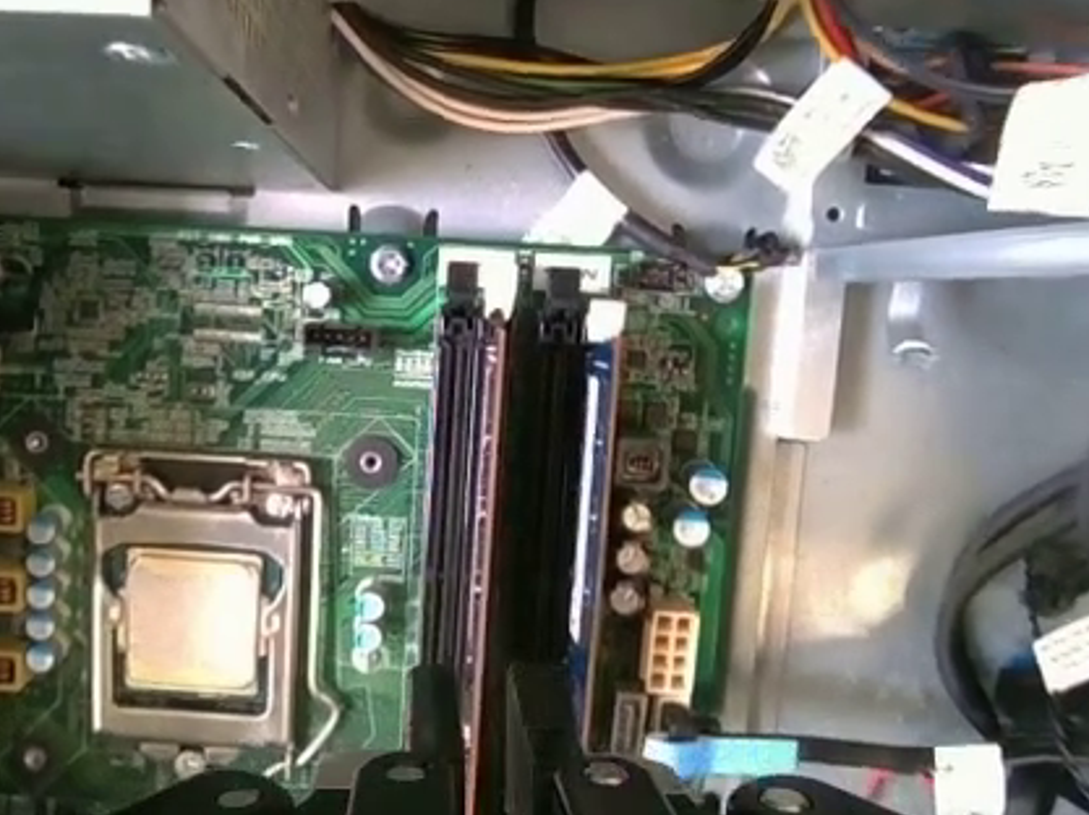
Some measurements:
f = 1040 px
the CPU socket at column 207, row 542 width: 0.05 metres
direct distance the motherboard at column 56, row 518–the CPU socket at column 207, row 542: 0.03 metres
